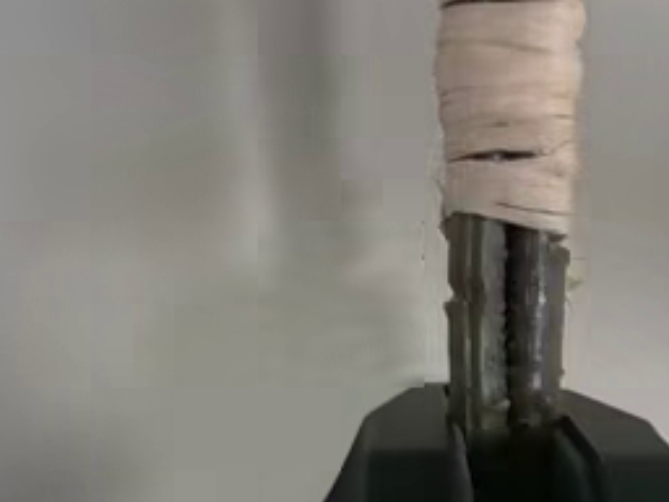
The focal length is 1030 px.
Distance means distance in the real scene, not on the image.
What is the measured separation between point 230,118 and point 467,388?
3.65 inches

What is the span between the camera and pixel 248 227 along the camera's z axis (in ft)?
0.519

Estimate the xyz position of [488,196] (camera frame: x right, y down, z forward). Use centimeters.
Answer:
(1.3, -0.4, 8.4)

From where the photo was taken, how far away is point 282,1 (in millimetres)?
176

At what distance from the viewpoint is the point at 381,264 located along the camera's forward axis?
159 mm

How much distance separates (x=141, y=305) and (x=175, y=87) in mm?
38

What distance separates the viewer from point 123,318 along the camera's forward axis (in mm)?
147

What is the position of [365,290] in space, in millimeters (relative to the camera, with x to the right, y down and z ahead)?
(5, 6, 156)

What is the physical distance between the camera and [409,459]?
2.91 inches

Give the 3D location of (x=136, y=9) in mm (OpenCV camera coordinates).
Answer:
(-31, -38, 171)

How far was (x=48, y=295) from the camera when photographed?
5.79 inches

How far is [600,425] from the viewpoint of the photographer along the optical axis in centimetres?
7.9

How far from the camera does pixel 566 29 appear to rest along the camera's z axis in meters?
0.085

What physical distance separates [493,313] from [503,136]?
0.047 ft

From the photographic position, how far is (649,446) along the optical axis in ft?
0.249
